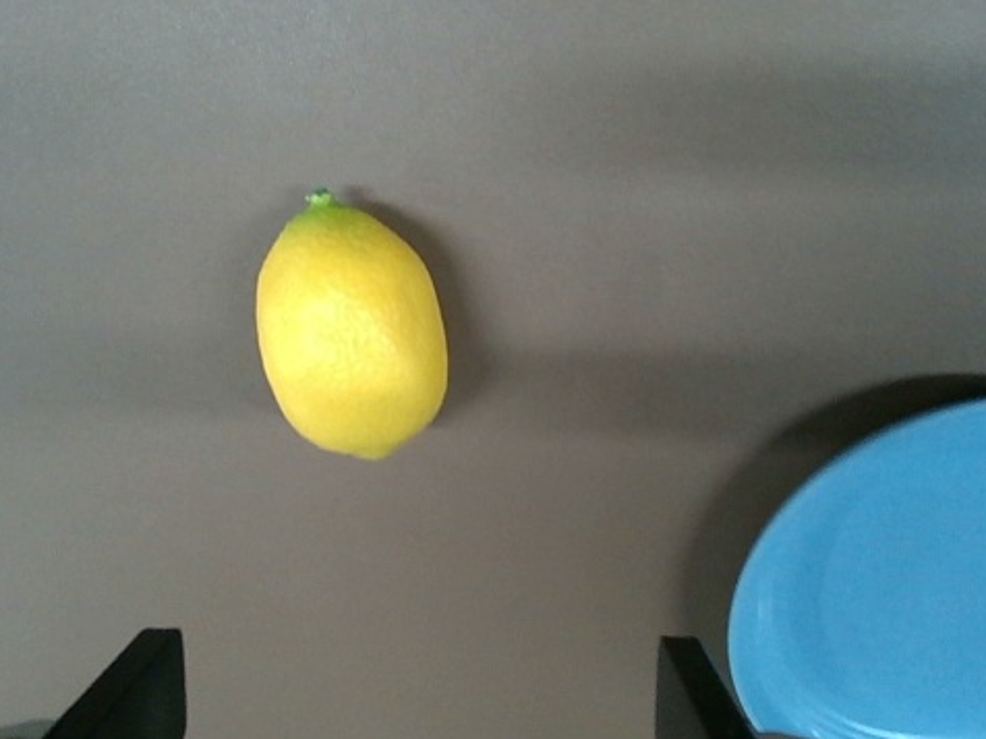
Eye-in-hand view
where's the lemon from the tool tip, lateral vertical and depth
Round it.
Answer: left: 3 centimeters, up: 7 centimeters, forward: 9 centimeters
